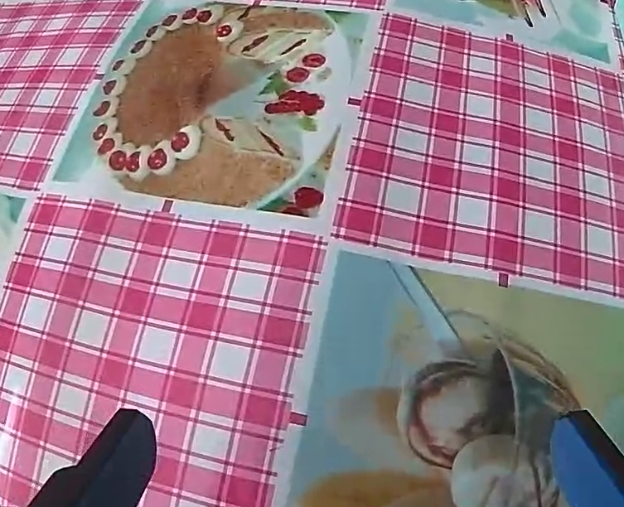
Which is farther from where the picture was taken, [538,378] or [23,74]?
[23,74]

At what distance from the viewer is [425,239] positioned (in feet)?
0.578

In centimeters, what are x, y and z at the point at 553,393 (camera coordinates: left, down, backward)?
(-8.0, 4.7, -15.2)

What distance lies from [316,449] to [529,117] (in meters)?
0.157

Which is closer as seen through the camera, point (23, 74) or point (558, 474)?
point (558, 474)

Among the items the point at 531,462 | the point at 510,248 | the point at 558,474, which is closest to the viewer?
the point at 558,474

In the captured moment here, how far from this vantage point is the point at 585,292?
16.5cm

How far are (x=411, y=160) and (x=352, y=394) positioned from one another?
90 mm

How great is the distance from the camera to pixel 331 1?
0.227m

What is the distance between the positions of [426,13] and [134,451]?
221mm

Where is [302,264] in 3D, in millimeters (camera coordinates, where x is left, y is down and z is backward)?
(3, 4, -173)

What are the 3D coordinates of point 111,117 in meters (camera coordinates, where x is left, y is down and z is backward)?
(0.087, -0.059, -0.204)

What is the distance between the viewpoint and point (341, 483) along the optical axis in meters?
0.145

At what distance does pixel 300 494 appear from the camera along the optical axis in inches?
5.66

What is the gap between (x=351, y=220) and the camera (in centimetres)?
17.9

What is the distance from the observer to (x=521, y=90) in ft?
0.667

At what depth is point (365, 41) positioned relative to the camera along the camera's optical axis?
0.214 m

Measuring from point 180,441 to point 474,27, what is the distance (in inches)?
8.59

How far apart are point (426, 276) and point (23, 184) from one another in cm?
17.1

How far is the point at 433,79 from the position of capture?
8.11 inches

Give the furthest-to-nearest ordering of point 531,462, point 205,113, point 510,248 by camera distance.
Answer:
point 205,113 → point 510,248 → point 531,462

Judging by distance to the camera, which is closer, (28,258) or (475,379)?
(475,379)

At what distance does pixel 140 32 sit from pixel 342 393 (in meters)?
0.192
